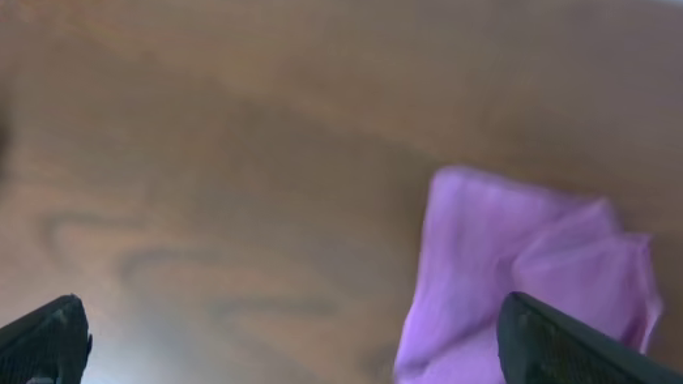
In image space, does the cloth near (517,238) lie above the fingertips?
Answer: Yes
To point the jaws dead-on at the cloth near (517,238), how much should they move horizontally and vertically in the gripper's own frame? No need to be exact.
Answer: Right 21 cm, down 14 cm
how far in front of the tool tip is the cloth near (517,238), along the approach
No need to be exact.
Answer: 26 cm
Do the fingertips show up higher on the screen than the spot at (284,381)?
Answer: Yes
